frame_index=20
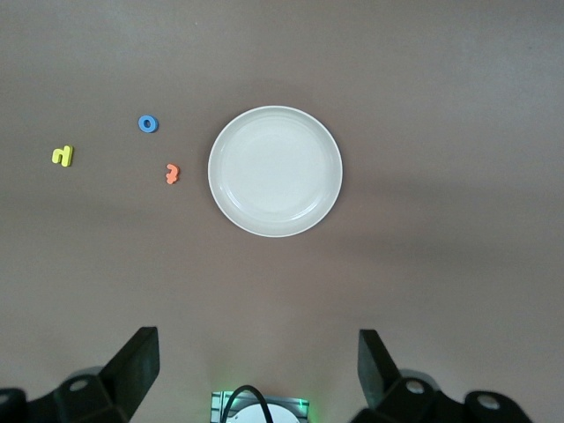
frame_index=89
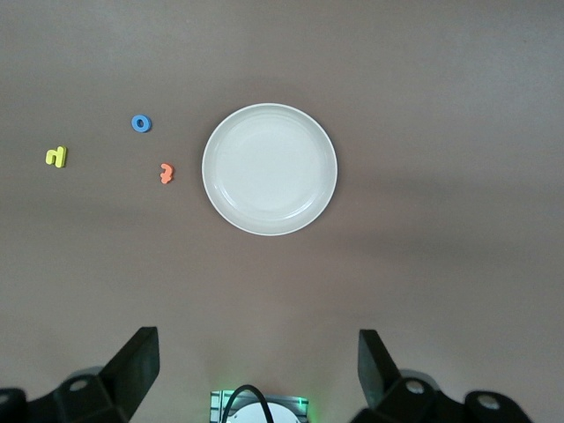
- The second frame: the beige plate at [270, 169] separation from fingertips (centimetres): 38.0
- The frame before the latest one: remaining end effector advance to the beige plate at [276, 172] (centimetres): 37.3
